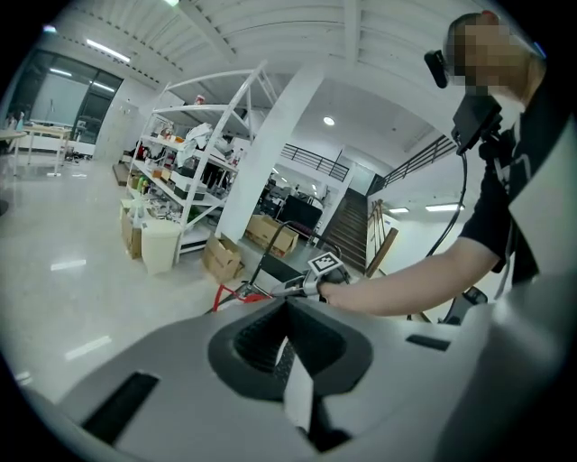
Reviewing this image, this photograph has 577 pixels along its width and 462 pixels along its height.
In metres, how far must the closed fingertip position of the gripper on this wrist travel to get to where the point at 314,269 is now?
0.194

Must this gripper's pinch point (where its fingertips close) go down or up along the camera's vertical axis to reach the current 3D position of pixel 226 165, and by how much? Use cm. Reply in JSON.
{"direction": "up", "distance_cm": 66.8}

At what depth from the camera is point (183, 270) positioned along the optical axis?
1077mm

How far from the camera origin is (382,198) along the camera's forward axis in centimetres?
435.0

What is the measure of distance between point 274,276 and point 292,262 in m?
0.756

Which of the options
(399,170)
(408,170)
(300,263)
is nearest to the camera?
(300,263)

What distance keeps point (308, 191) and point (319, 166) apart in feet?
4.895

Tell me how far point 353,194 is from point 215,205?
6.471 metres

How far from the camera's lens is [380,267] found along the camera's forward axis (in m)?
4.407

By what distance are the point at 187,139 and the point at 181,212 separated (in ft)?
2.627

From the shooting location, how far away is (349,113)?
446.6 centimetres

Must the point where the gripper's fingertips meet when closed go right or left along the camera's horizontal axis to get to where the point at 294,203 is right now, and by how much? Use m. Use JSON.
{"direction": "right", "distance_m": 0.151}

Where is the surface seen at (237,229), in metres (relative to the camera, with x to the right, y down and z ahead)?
(-0.566, -0.017, 1.518)

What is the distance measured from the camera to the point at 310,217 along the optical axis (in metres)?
2.727

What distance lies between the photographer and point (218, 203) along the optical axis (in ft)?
4.407

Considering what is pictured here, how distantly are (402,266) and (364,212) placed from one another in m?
2.568

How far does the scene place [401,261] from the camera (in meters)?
3.464

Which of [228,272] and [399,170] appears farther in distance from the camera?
[399,170]

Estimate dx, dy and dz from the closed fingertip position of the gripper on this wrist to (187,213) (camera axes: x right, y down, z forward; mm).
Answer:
(-844, -204, 895)

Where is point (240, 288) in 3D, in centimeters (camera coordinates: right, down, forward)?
(-38.0, 46.9, 103.7)

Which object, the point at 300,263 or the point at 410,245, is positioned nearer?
the point at 300,263

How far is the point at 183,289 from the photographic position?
2.999ft

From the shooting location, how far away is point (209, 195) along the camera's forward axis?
1.540 meters

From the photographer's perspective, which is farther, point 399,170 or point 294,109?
point 399,170

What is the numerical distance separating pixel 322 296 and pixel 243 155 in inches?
60.03

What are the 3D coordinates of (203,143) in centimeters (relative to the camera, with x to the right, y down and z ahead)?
(-67.7, -70.9, 89.4)

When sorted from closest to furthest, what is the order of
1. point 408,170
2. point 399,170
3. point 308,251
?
point 308,251
point 408,170
point 399,170
